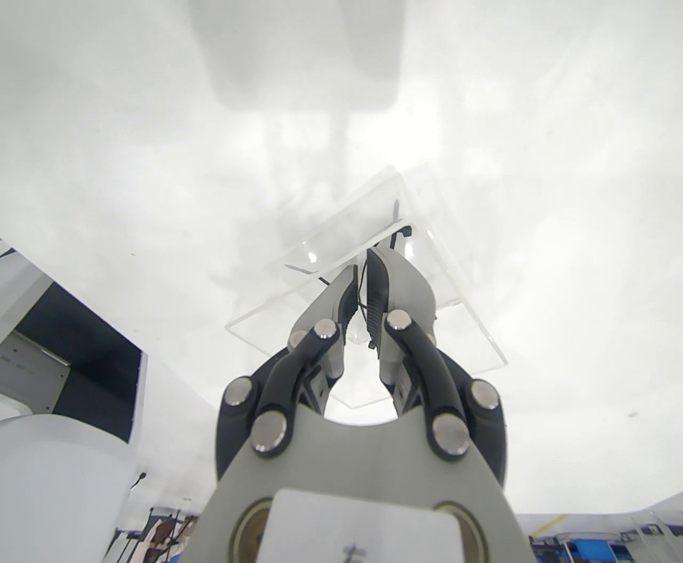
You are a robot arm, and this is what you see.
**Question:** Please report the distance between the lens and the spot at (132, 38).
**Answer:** 3.2 inches

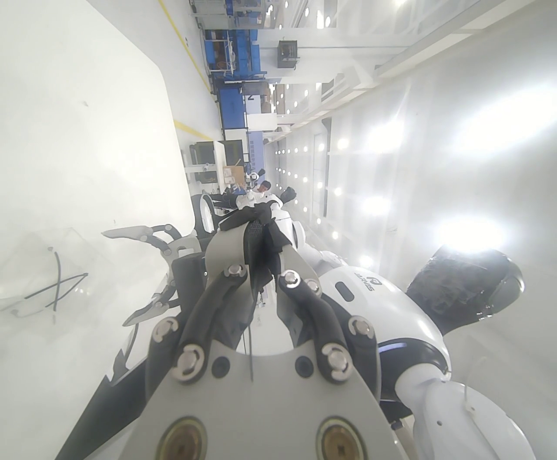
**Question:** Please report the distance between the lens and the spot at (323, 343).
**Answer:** 2.5 inches

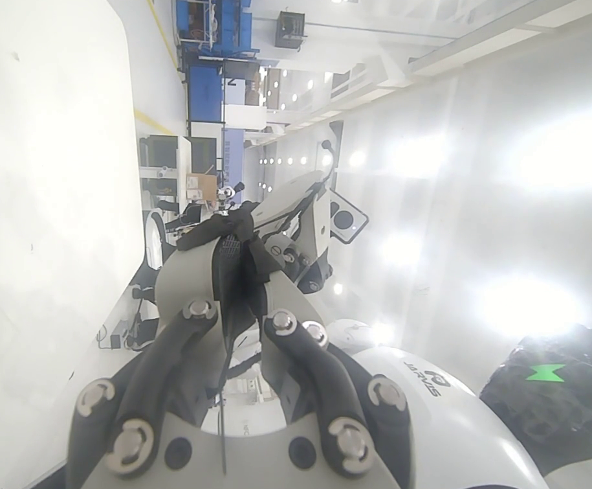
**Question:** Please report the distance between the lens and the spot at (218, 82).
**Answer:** 211.8 inches

